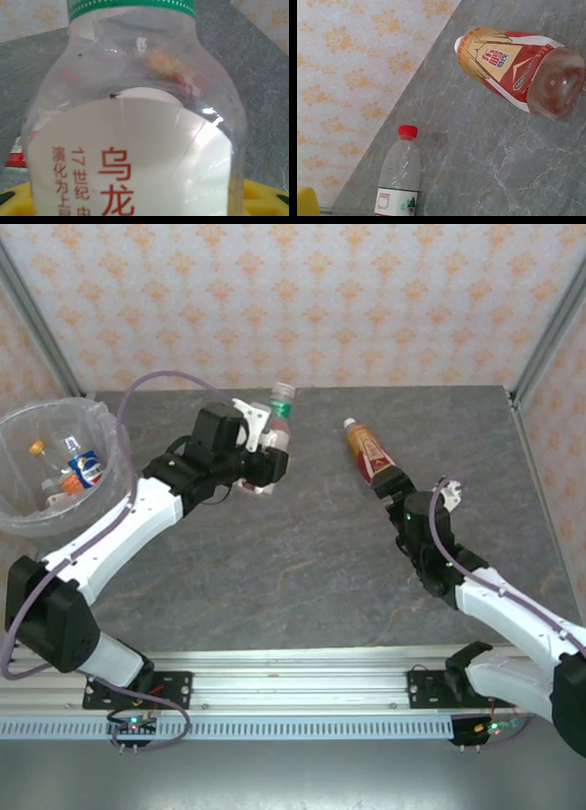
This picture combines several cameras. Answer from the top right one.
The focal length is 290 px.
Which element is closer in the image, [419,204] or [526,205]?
[526,205]

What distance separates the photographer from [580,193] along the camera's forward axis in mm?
237

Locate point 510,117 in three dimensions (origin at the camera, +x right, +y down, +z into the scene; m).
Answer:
(0.081, 0.011, 0.329)

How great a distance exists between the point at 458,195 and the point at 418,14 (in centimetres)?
32.5

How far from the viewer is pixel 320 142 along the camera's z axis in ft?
2.279

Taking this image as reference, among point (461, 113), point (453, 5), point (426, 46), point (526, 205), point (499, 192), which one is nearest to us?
point (526, 205)

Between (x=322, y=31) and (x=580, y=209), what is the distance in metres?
0.479

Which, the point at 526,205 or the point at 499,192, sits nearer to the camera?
the point at 526,205

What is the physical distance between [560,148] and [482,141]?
115 mm

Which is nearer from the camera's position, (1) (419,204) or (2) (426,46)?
(1) (419,204)

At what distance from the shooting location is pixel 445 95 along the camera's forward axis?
46.9 centimetres

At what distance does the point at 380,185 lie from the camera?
17.32 inches

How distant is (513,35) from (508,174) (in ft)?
0.488

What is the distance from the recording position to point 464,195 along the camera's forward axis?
364 mm

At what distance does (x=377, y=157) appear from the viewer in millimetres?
649

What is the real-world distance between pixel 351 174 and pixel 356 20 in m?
0.462

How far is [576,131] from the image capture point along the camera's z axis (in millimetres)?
254

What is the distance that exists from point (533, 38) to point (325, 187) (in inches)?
29.43

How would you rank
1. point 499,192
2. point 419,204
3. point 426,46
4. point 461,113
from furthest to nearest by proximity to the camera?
point 426,46 > point 419,204 > point 461,113 > point 499,192

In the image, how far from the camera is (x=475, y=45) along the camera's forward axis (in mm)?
314

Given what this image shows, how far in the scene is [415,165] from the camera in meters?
0.456

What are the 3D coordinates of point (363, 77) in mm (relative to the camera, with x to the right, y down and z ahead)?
(-159, -62, 591)

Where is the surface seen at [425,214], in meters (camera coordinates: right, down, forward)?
(-0.022, 0.157, 0.429)
